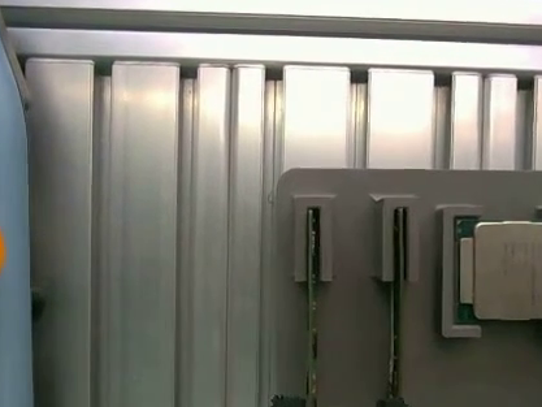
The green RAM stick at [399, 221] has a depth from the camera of 209 mm.
